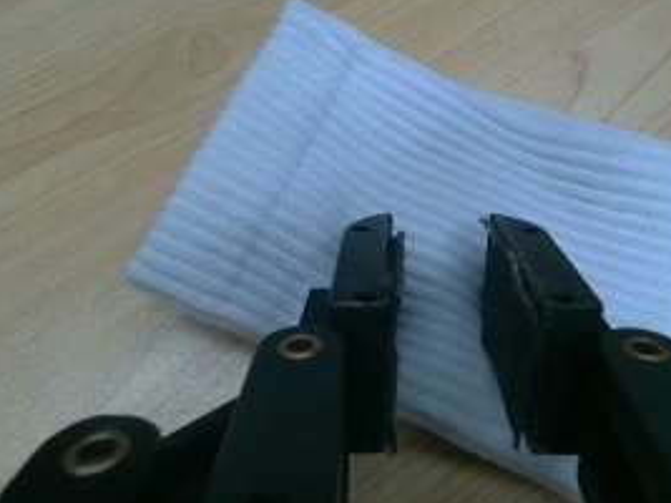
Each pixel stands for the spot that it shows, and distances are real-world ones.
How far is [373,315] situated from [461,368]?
0.03 metres

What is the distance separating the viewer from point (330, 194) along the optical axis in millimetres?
105

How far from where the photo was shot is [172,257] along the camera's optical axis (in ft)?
0.38

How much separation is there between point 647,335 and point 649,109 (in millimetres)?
84

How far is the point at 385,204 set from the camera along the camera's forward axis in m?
0.10

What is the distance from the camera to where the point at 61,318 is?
0.12 metres

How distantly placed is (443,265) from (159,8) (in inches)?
4.47

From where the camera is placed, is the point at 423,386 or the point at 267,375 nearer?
the point at 267,375

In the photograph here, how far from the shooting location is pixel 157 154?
135 millimetres

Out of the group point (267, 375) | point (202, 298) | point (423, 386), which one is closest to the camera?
point (267, 375)

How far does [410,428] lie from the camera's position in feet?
0.31

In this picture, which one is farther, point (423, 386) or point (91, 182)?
point (91, 182)

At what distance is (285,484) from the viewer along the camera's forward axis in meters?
0.05

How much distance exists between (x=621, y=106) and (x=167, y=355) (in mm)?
120

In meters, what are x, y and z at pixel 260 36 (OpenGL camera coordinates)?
(-0.020, 0.058, -0.148)

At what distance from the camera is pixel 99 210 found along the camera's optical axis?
0.429 ft

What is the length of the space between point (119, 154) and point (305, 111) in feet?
0.17

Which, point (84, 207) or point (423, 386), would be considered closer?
point (423, 386)

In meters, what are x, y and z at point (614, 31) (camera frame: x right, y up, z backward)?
(0.074, 0.059, -0.137)

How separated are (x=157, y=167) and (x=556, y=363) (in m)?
0.10

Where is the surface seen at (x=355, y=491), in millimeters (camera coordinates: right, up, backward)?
(4, -44, -101)

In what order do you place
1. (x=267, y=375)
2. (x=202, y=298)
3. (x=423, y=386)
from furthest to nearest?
(x=202, y=298), (x=423, y=386), (x=267, y=375)

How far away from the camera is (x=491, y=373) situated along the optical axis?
0.09 meters
